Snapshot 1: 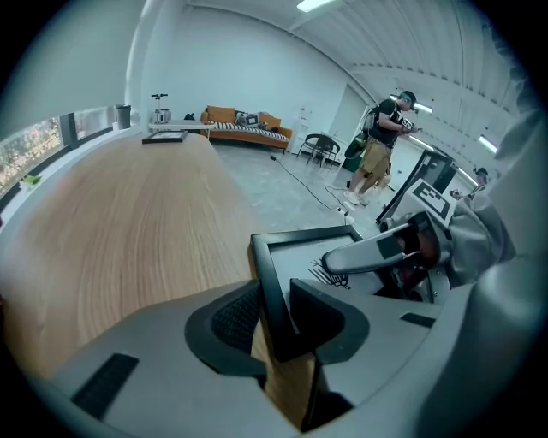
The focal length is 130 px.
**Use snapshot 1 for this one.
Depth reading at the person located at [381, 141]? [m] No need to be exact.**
1.18

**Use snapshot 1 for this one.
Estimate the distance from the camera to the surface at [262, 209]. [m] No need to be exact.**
1.03

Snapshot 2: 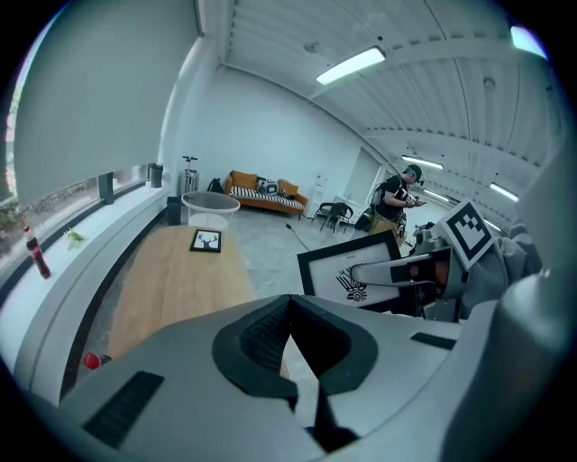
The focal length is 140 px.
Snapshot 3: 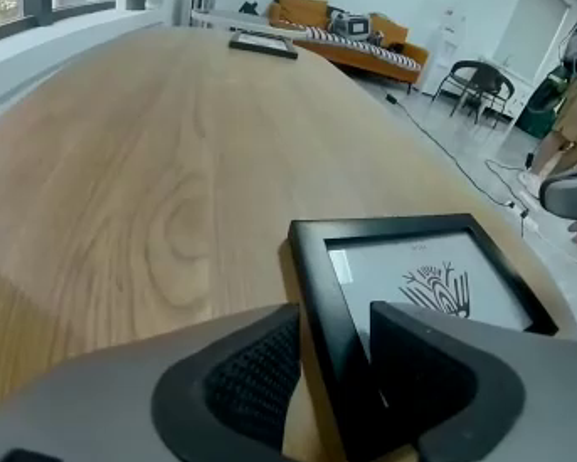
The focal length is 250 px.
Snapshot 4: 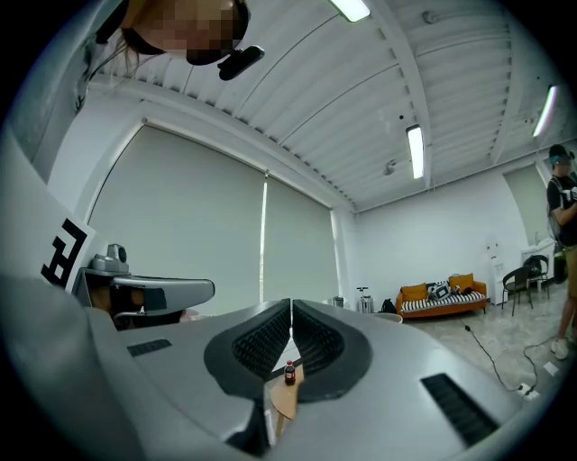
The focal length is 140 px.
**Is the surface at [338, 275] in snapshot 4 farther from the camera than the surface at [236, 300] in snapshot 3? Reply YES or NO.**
YES

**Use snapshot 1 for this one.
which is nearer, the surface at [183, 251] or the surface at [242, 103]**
surface at [183, 251]

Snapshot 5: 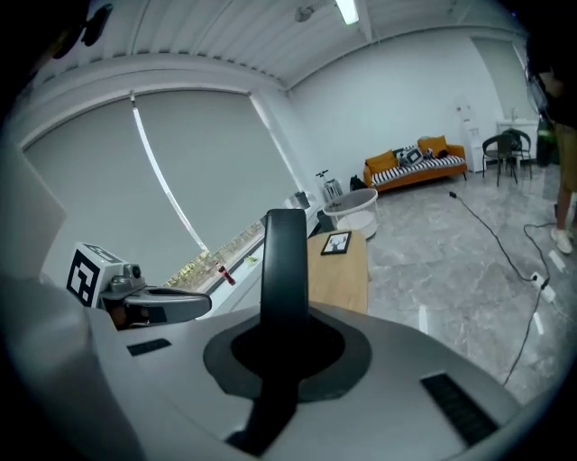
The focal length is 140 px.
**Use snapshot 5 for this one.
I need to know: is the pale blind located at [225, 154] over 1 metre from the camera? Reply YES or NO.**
YES

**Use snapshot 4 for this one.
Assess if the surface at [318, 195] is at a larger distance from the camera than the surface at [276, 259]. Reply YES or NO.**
YES

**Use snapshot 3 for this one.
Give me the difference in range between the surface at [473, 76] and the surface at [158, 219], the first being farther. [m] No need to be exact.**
1.88

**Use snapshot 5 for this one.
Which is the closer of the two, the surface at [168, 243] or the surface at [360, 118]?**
surface at [168, 243]

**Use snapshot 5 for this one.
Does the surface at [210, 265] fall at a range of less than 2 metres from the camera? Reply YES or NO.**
YES

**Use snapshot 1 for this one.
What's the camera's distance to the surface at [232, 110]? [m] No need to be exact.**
2.16

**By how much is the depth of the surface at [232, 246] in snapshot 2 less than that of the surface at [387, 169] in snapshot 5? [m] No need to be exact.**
1.34

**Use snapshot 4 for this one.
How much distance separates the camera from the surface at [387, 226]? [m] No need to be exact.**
3.12

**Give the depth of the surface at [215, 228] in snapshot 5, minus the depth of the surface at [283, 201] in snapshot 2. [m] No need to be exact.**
-1.75

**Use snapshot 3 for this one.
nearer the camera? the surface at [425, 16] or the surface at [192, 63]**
surface at [192, 63]

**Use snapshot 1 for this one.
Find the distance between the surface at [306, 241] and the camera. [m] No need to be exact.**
0.15

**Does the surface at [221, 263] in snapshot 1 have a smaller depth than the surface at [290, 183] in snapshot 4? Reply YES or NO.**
YES

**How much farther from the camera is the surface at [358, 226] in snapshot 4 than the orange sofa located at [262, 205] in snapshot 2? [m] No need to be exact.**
0.94

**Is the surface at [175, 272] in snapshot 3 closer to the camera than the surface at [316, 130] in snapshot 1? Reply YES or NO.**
YES

